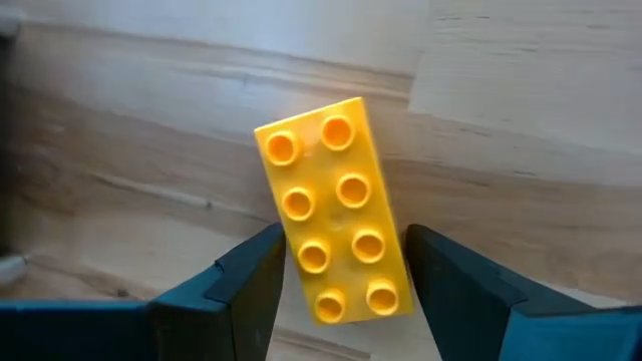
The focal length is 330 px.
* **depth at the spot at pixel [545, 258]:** 102 mm
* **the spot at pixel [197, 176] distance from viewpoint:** 122 mm
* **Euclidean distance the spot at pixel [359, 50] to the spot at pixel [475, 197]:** 59 mm
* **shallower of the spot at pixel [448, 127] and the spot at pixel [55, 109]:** The spot at pixel [448, 127]
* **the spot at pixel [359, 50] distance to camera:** 101 mm
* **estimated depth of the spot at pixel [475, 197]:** 103 mm
